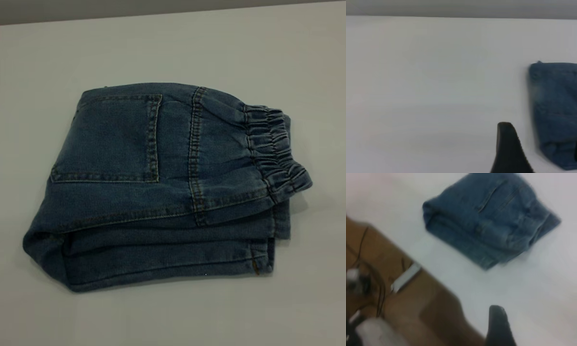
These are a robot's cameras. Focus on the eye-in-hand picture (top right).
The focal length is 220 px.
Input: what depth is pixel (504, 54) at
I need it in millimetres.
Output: 631 millimetres
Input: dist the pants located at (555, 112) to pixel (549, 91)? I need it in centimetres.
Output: 6 centimetres
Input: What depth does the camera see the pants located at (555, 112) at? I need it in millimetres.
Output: 508 millimetres
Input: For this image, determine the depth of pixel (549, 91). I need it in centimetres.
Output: 54 centimetres
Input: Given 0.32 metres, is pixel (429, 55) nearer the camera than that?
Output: no
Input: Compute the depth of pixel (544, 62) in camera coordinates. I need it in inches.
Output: 25 inches
